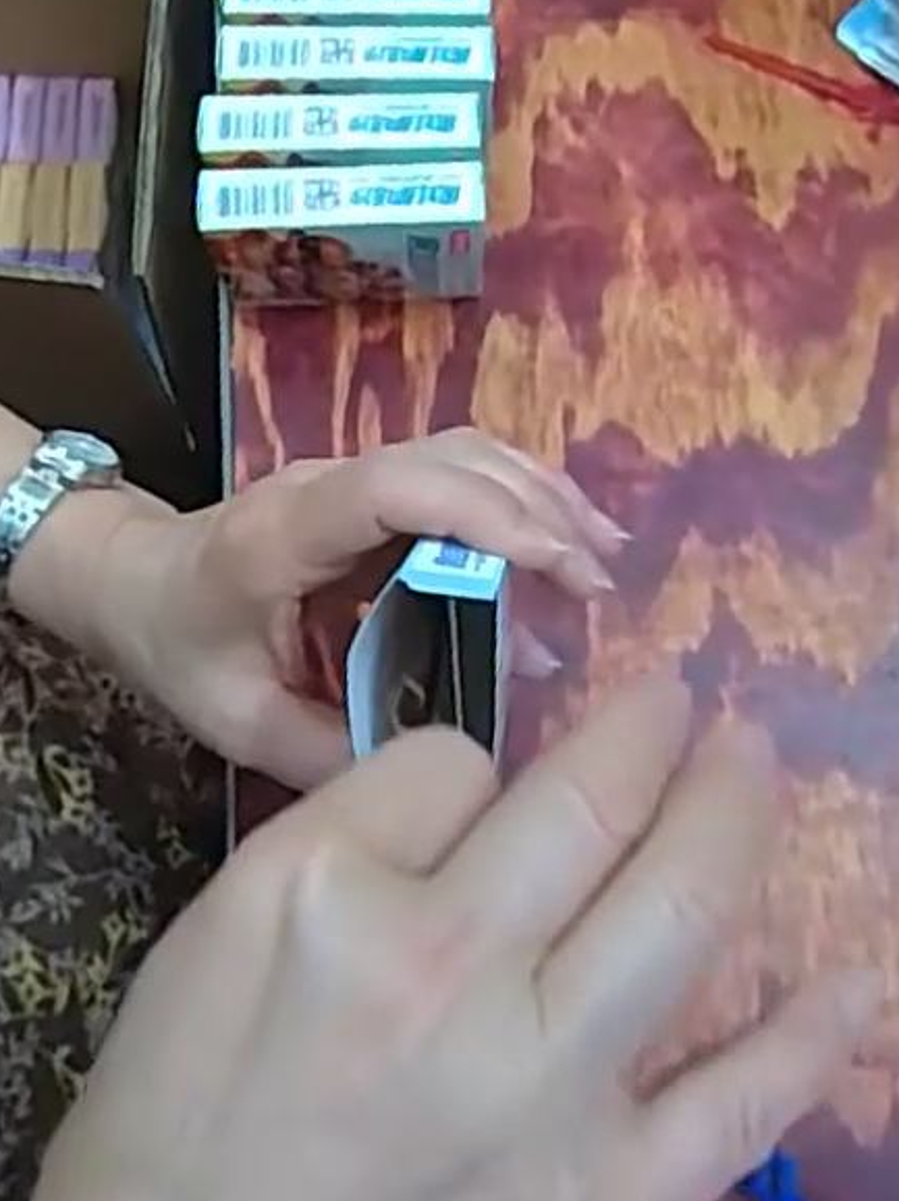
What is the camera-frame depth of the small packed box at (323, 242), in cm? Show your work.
Edge pixels: (197, 225), (485, 214)
True size across the line of sight ≈ 9.9 cm
Apparent size = √((485 - 197)² + (225 - 214)²) = 288 px
Focal length ≈ 1310 px
Depth = focal length × true size / apparent size = 1310 × 9.9 / 288 = 45.0 cm
